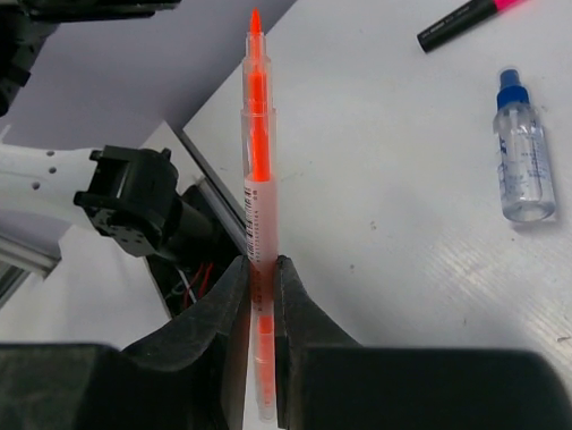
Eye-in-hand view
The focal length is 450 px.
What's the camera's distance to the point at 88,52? 23.7 inches
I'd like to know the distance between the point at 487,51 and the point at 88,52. 19.8 inches
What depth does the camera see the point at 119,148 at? 15.9 inches
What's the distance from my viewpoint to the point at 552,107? 13.3 inches
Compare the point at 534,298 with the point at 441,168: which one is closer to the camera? the point at 534,298
